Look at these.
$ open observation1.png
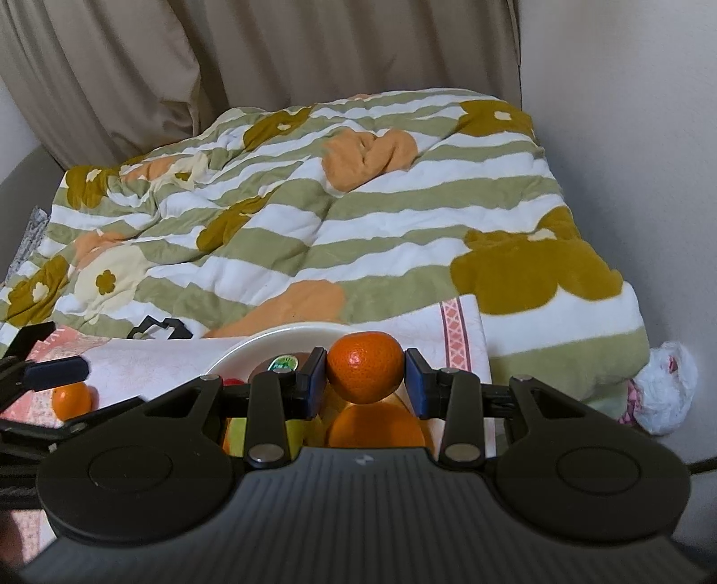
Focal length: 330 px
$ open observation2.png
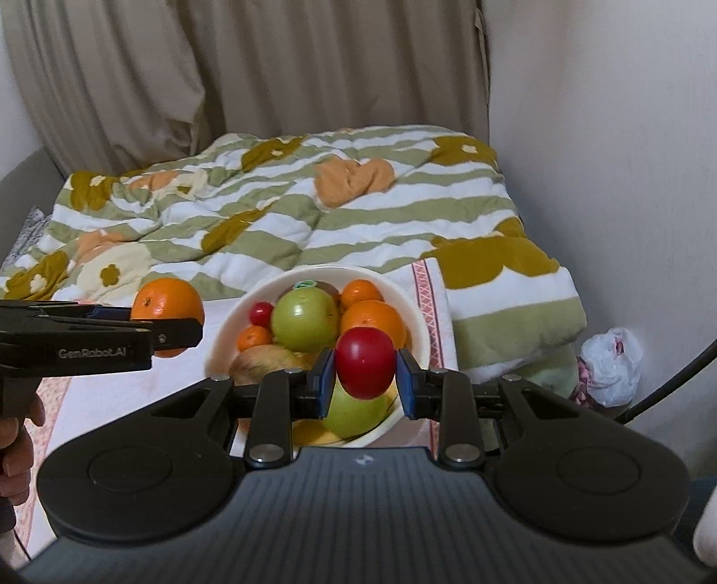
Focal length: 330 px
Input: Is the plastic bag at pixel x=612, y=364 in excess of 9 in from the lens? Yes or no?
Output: Yes.
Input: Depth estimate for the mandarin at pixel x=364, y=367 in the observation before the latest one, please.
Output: 5.0 in.
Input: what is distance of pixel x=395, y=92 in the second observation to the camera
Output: 47.5 in.
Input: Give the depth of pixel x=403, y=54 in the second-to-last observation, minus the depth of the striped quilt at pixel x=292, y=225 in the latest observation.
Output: 10.2 in.
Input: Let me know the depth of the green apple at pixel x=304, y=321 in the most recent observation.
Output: 9.8 in.
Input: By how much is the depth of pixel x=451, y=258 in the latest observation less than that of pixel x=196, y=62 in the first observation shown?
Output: 13.4 in.
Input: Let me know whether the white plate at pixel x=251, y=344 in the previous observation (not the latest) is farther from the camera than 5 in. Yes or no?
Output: Yes.
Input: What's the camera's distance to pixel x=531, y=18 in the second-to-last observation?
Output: 25.3 in.
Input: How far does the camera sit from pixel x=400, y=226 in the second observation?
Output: 28.6 in.
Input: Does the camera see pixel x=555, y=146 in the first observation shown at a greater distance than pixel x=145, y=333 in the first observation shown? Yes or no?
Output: Yes.
